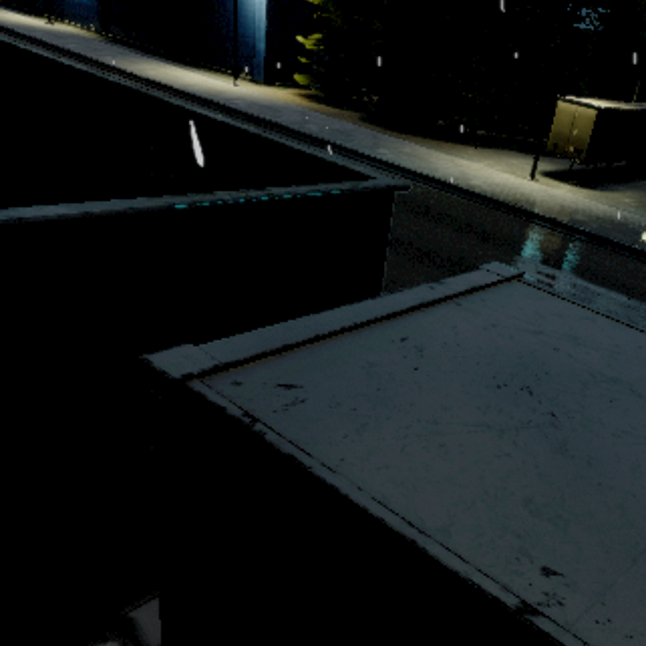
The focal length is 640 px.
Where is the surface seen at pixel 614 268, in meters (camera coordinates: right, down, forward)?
(9.32, -1.77, 19.74)

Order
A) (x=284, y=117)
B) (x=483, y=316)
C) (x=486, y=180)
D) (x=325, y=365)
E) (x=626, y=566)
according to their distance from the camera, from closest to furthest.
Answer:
(x=626, y=566)
(x=325, y=365)
(x=483, y=316)
(x=486, y=180)
(x=284, y=117)

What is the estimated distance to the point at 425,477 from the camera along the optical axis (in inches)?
82.9

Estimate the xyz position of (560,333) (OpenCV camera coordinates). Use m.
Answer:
(1.29, 0.05, 3.36)

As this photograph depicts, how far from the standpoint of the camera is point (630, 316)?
1599 centimetres

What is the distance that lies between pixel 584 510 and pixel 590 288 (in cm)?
1716

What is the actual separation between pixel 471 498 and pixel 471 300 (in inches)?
71.4

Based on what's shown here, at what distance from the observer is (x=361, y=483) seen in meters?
2.05

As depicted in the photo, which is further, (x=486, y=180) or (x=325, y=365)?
(x=486, y=180)

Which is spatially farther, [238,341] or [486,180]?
[486,180]

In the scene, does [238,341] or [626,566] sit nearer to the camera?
[626,566]

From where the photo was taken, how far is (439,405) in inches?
101

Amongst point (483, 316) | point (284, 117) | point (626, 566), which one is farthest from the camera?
point (284, 117)

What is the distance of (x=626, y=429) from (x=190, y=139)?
5228 millimetres

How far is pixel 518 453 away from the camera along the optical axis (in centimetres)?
228

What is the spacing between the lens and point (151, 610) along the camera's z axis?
4.47m

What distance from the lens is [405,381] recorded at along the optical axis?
2714 millimetres

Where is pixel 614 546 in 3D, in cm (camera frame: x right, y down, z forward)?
(92, 70, 184)

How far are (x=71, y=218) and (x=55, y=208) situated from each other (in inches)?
4.6

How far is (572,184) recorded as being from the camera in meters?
31.4

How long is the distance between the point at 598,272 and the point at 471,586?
19.4 m

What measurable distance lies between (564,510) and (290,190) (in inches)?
116

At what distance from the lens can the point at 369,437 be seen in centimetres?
230
